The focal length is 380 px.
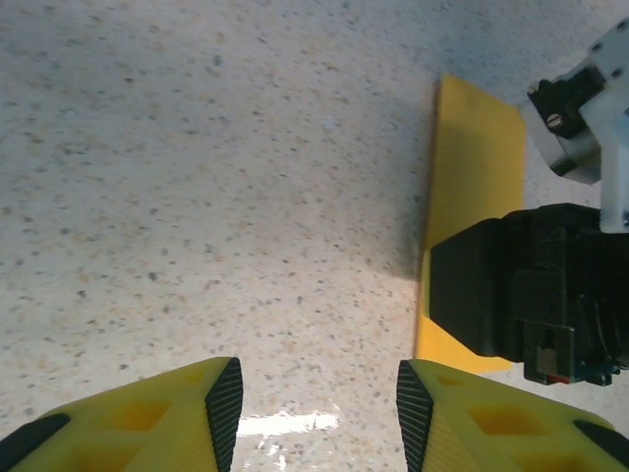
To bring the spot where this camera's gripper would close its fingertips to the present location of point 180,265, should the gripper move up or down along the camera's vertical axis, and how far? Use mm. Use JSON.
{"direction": "up", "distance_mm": 21}

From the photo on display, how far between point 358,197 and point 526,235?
0.088 metres

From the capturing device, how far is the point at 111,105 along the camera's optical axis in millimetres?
161

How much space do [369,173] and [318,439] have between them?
0.150 m

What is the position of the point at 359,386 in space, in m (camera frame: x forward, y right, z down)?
(0.218, 0.026, 0.086)

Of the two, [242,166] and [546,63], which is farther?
[546,63]

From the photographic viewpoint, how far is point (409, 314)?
0.234 meters

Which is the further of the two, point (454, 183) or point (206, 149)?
point (454, 183)

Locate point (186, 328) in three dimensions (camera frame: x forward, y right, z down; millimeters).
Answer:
(175, -59, 43)

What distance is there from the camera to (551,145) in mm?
164

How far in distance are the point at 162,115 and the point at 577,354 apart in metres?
0.189

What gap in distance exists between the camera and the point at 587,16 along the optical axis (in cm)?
32.1

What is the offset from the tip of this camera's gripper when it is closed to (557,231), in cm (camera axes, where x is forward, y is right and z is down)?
(3.8, 8.3, -3.6)

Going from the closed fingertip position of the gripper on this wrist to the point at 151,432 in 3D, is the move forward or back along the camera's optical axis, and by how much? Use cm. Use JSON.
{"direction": "back", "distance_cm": 3.4}

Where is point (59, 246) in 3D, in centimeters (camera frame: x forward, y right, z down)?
(15.3, -10.3, 0.4)

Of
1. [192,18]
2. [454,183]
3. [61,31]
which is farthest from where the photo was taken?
[454,183]

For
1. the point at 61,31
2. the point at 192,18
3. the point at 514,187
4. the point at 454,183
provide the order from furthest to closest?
the point at 514,187 > the point at 454,183 > the point at 192,18 > the point at 61,31

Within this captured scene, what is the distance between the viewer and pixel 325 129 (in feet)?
0.683

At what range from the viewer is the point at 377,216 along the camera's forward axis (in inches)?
8.80

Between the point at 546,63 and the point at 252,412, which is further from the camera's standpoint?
the point at 546,63

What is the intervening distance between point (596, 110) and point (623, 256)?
2.21 inches

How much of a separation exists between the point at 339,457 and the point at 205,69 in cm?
21.5

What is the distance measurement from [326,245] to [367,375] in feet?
0.262

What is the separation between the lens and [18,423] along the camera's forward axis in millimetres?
147

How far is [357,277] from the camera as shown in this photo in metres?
0.217

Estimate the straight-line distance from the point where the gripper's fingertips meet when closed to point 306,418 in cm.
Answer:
12.7

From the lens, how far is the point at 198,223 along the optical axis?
0.583ft
